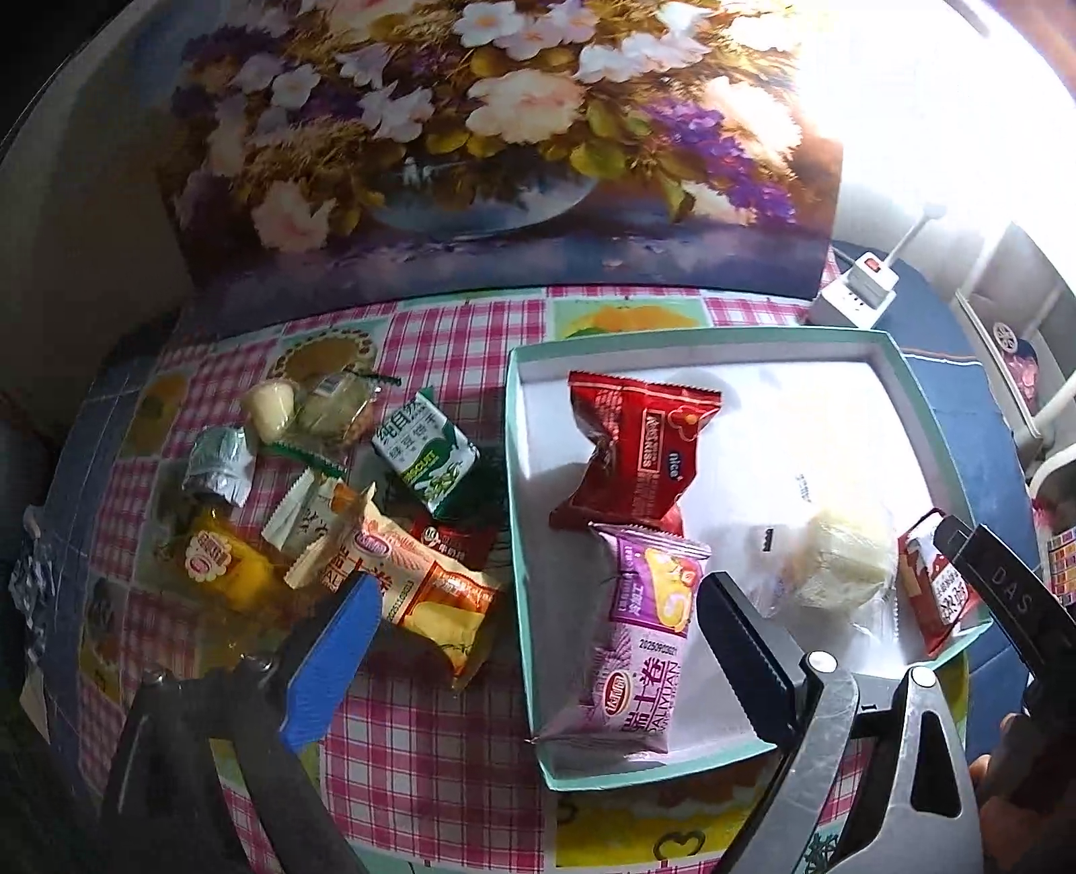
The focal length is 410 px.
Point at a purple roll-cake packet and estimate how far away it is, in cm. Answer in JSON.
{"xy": [638, 639], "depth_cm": 14.6}
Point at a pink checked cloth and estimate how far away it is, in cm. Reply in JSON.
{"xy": [430, 747], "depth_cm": 16.7}
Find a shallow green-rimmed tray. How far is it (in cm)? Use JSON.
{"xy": [514, 511], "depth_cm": 19.2}
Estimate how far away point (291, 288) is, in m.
0.299
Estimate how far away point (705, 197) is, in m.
0.233
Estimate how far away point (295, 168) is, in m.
0.218
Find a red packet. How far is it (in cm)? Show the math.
Location: (635, 451)
Edges: (629, 524), (646, 381)
Size in the image = sqrt((646 - 629)**2 + (524 - 381)**2) = 144 px
Actual size ~ 6.8 cm
Depth = focal length * actual size / size in the image = 410 * 6.8 / 144 = 19.4 cm
